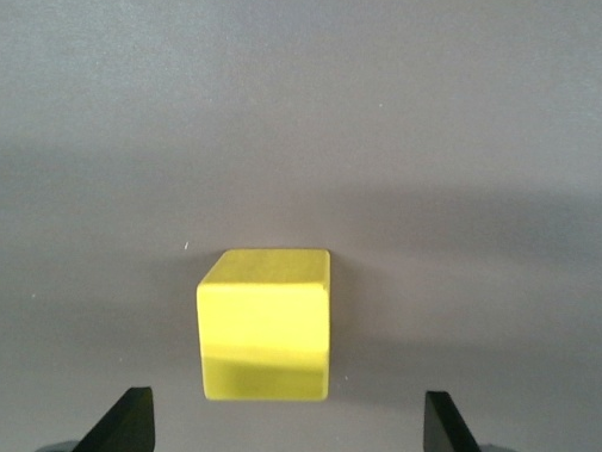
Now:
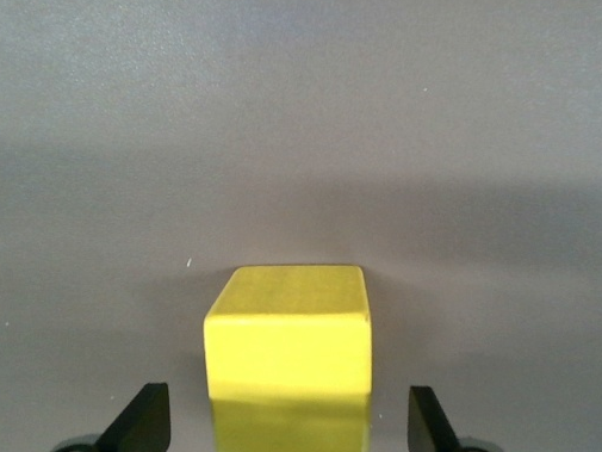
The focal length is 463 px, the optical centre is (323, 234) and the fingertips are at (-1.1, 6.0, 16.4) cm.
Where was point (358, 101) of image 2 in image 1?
[326, 114]
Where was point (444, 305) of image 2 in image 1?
[398, 284]
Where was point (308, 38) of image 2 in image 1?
[285, 62]
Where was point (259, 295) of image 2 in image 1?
[242, 269]
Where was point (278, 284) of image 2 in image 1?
[258, 262]
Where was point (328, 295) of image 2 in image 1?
[297, 270]
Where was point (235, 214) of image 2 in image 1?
[225, 205]
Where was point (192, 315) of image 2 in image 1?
[188, 288]
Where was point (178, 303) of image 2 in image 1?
[176, 279]
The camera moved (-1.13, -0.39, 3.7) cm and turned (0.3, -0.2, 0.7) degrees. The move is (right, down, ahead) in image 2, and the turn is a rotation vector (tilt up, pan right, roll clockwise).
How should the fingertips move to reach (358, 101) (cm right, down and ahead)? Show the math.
Match in image 1: (326, 114)
Lens distortion: small
Without the rotation = (326, 114) rotated by (-0.3, 0.2, -0.7) degrees = (326, 117)
Shift in x = 326 - 358 = -32 px
Pixels from centre = 326 - 323 = 3 px
Depth = (focal length × move right - pixels from centre × move ahead) / shift = (463 × (-1.13) - 3 × 3.7) / (-32) = (-523.19 - 11.1) / (-32) = -534.29 / (-32) = 16.7 cm
Right of the camera = (x - centre x) × depth / focal length = (358 - 323) × 16.7 / 463 = 1.3 cm
Down from the camera = (y - centre y) × depth / focal length = (101 - 234) × 16.7 / 463 = -4.8 cm
Offset = (right, down, depth) - fingertips = (1.3, -4.8, 16.7) - (-1.1, 6.0, 16.4) = (2.4, -10.8, 0.3) cm
Is that point where the fingertips would close? no
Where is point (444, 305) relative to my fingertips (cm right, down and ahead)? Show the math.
Match in image 1: (398, 284)
Lens distortion: small
Without the rotation = (398, 284) rotated by (-0.3, 0.2, -0.7) degrees = (400, 286)
Shift in x = 400 - 444 = -44 px
Pixels from centre = 400 - 323 = 77 px
Depth = (focal length × move right - pixels from centre × move ahead) / shift = (463 × (-1.13) - 77 × 3.7) / (-44) = (-523.19 - 284.9) / (-44) = -808.09 / (-44) = 18.4 cm
Right of the camera = (x - centre x) × depth / focal length = (444 - 323) × 18.4 / 463 = 4.8 cm
Down from the camera = (y - centre y) × depth / focal length = (305 - 234) × 18.4 / 463 = 2.8 cm
Offset = (right, down, depth) - fingertips = (4.8, 2.8, 18.4) - (-1.1, 6.0, 16.4) = (5.9, -3.2, 2.0) cm
Is that point where the fingertips would close? no
